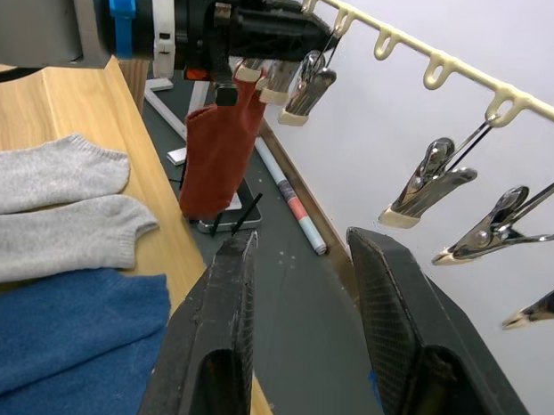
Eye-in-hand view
**which one is more distant the spot at pixel x=224, y=320 or the spot at pixel x=302, y=17
Tell me briefly.**
The spot at pixel x=302, y=17 is the farther one.

**Compute the depth of the spot at pixel x=249, y=63 in camera coordinates. Tell me briefly.**
Somewhere near 24.8 centimetres.

**which one closer to camera, the spot at pixel x=289, y=98 or the spot at pixel x=289, y=29? Tell me briefly.**
Pretty sure it's the spot at pixel x=289, y=29.

**Depth to the spot at pixel x=405, y=263, please. Tell me briefly.**
The camera is 7.5 centimetres from the spot at pixel x=405, y=263.

